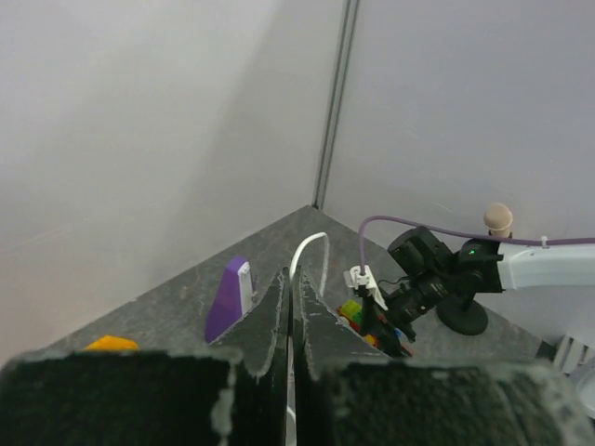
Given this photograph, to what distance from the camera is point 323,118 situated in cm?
109.8

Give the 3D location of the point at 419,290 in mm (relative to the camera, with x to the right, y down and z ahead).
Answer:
(193, 106, 632)

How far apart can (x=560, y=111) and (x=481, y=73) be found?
0.552 ft

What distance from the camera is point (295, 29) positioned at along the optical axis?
0.861 metres

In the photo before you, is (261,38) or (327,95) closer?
(261,38)

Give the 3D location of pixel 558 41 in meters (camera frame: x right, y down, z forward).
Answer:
(0.473, -0.330, 0.721)

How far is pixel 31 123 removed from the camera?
561 mm

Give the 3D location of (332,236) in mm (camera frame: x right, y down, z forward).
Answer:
(97, 37, 1120)

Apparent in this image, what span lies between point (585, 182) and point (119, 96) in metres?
0.868

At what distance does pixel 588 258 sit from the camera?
1.635 feet

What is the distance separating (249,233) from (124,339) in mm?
449

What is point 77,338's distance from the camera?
77.1 cm

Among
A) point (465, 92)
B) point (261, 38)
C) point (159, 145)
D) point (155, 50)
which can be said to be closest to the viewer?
point (155, 50)

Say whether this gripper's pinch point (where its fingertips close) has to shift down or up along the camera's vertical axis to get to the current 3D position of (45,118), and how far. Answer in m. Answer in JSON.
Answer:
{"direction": "up", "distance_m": 0.171}

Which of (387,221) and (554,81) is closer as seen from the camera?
(554,81)

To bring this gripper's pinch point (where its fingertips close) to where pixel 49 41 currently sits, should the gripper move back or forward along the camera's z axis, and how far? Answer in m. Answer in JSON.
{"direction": "forward", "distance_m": 0.383}

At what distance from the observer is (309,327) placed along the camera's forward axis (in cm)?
8.9

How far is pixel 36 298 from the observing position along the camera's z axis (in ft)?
2.275

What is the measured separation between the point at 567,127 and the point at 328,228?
612 mm

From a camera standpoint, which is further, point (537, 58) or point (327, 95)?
point (327, 95)

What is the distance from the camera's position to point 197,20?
0.681 meters

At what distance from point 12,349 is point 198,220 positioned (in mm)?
420

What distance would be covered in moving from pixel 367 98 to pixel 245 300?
1.998 ft

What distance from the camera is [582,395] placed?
59.0 centimetres

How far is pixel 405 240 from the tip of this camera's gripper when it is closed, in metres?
0.508

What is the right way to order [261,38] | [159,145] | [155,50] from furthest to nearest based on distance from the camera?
1. [261,38]
2. [159,145]
3. [155,50]

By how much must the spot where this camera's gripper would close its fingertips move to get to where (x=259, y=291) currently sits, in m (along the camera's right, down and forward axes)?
(-0.084, 0.138, 0.775)
